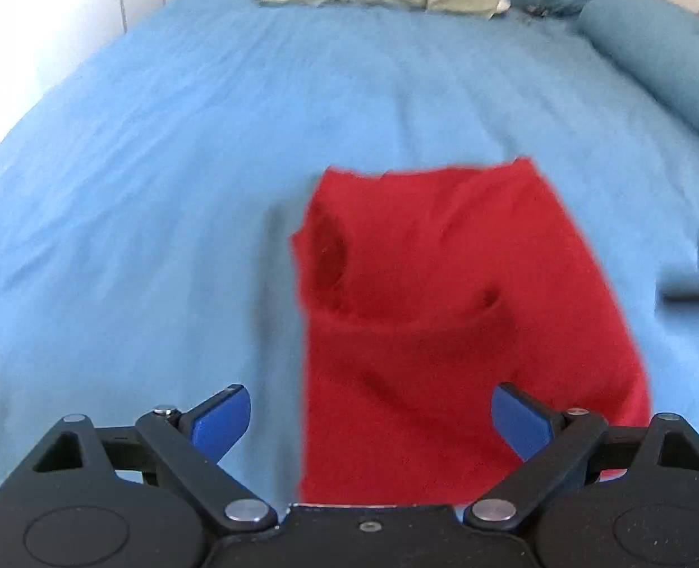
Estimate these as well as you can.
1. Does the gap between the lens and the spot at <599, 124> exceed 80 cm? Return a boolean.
false
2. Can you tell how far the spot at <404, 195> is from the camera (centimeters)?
33.9 cm
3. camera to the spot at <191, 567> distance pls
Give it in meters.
0.046 m
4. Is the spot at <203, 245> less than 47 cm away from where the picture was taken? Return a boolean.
true
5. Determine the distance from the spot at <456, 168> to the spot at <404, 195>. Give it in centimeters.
7.7 cm
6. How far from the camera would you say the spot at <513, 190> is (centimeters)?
33.8 cm
